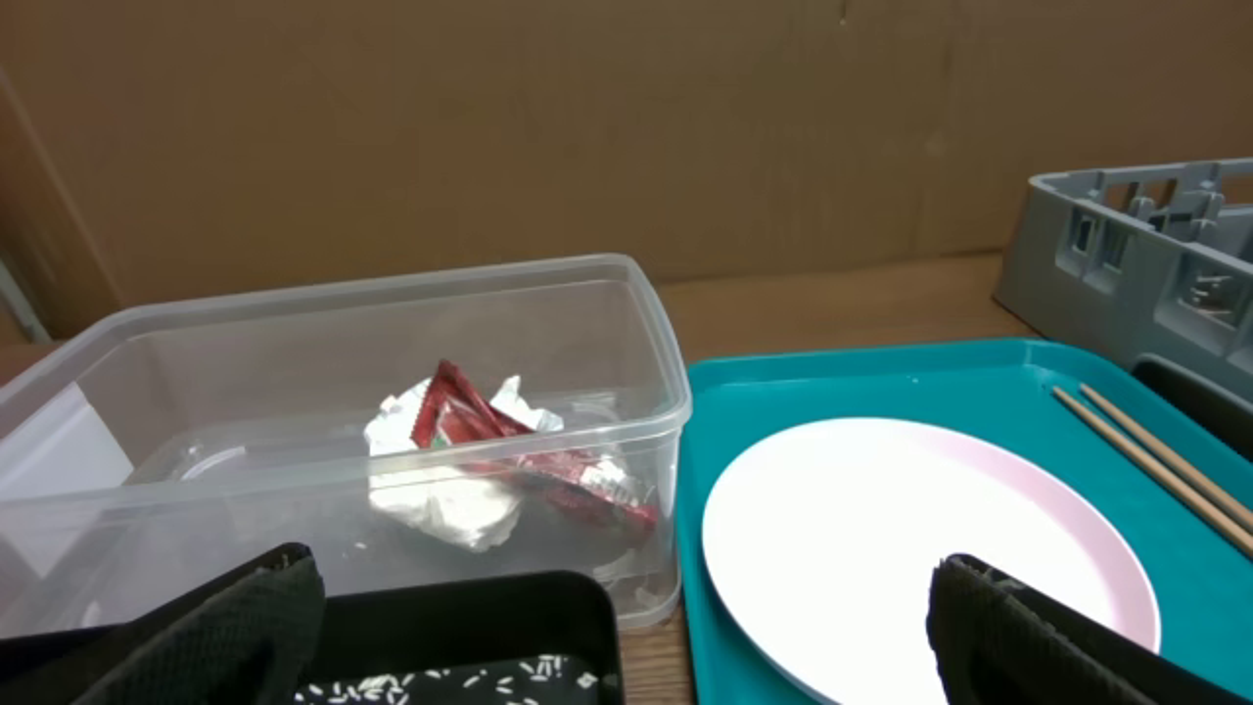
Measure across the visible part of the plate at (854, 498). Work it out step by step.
Real span ≈ 18.3 cm
Edge pixels: (705, 562), (1138, 562)
Span in pixels = 1138 − 705 = 433 px
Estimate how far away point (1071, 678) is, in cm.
6.6
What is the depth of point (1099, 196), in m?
0.507
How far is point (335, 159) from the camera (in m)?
0.552
